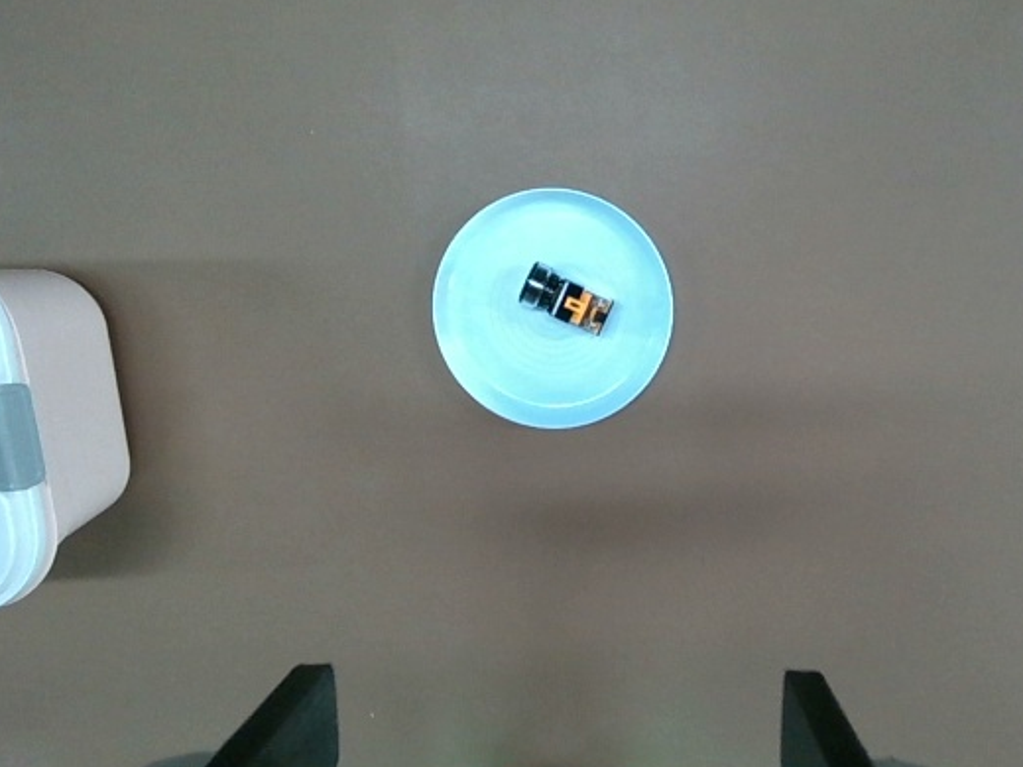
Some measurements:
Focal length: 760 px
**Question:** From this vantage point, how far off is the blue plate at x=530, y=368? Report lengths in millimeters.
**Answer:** About 615 millimeters.

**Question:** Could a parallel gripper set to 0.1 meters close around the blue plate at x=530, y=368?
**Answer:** No.

